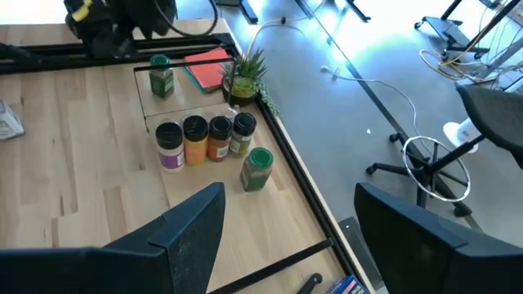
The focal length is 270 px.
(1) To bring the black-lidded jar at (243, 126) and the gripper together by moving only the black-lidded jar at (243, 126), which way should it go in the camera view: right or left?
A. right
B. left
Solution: A.
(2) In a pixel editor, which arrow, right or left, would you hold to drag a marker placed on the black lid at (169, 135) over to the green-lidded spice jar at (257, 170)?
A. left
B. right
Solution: B.
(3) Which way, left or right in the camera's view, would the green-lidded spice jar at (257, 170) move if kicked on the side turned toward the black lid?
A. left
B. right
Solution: B.
